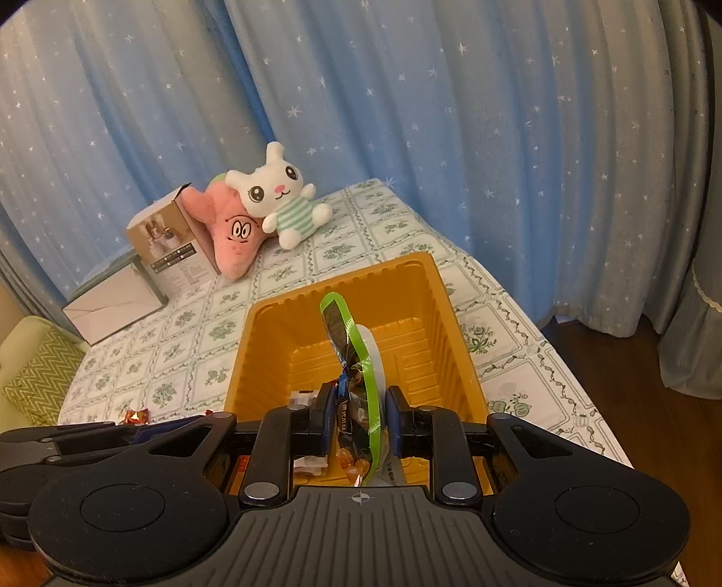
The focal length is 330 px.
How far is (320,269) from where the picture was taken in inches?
20.53

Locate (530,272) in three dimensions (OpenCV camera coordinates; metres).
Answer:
(0.530, -0.127, 0.947)

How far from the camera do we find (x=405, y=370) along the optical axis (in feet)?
1.103

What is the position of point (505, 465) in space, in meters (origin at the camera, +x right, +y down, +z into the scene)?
(0.034, 0.036, 0.069)

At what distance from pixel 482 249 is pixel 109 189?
44.94 inches

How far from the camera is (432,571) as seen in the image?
0.125 feet

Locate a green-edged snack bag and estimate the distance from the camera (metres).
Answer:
(357,384), 0.133 metres

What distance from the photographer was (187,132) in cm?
70.9

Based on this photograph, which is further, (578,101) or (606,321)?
(606,321)

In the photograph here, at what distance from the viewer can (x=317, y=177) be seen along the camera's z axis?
750 mm

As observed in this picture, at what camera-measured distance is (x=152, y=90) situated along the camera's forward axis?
616 millimetres

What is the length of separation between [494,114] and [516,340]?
0.614m

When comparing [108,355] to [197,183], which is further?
[197,183]

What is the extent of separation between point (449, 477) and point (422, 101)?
0.815 m

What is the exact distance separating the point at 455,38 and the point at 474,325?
25.69 inches

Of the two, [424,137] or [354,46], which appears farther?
[424,137]

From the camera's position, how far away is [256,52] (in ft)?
1.776

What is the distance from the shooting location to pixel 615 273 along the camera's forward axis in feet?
2.894
